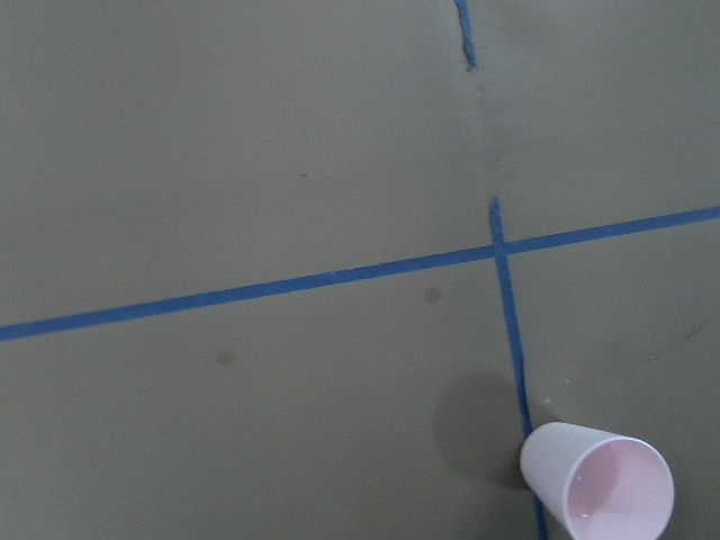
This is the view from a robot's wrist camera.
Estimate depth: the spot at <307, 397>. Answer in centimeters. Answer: 37.0 centimeters
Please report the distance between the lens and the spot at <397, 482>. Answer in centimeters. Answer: 37.9 centimeters
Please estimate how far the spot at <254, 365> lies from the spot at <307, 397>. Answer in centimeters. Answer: 4.4 centimeters
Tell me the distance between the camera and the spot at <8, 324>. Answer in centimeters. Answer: 33.9 centimeters
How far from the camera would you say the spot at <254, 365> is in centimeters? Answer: 36.4 centimeters
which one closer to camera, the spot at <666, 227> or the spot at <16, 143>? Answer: the spot at <16, 143>
